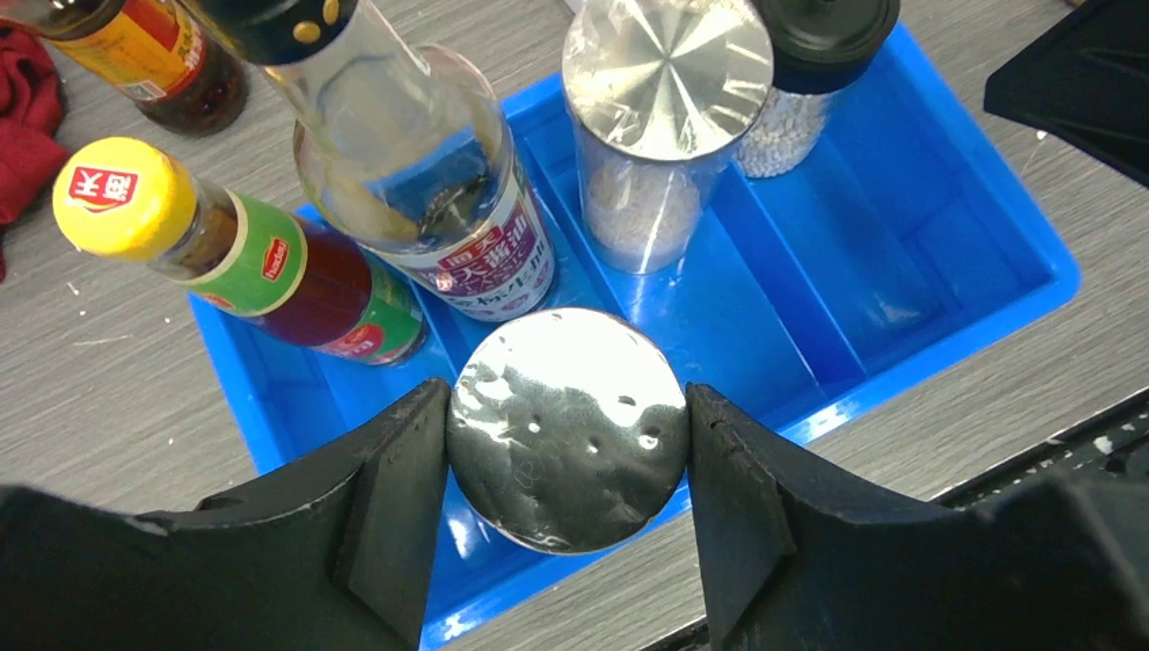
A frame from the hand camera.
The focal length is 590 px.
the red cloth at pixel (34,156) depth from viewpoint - 346 millimetres
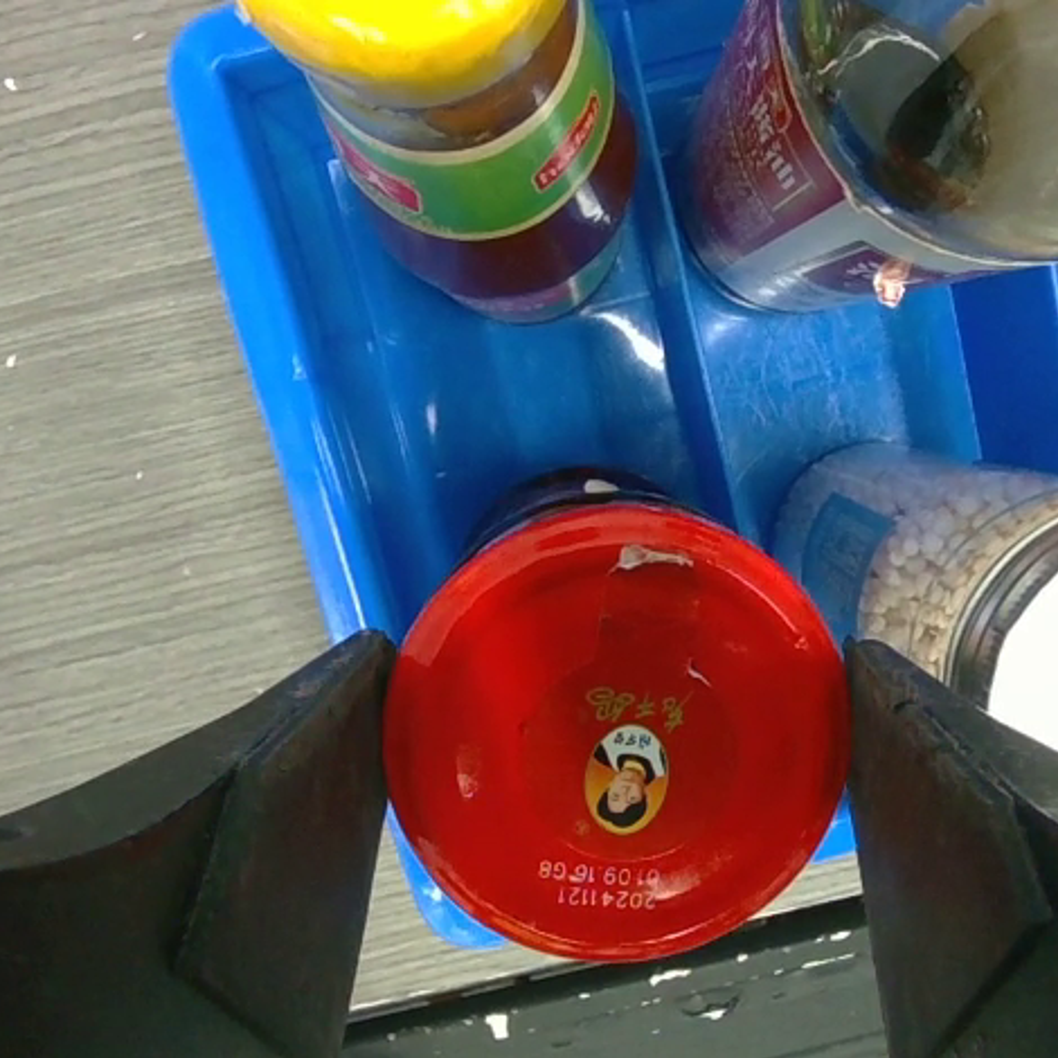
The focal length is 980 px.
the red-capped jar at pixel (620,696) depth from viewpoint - 134 millimetres
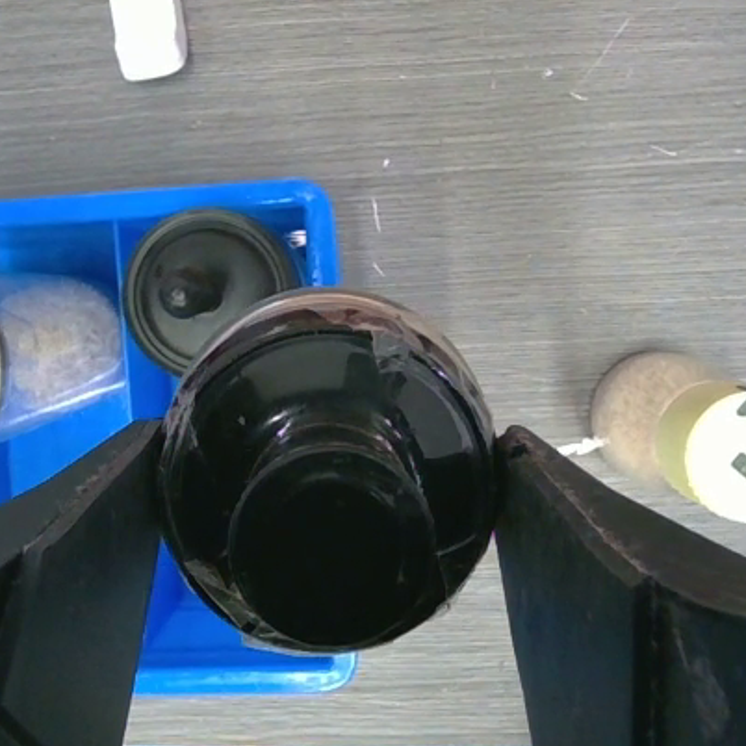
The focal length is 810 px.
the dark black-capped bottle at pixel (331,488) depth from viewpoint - 106 millimetres
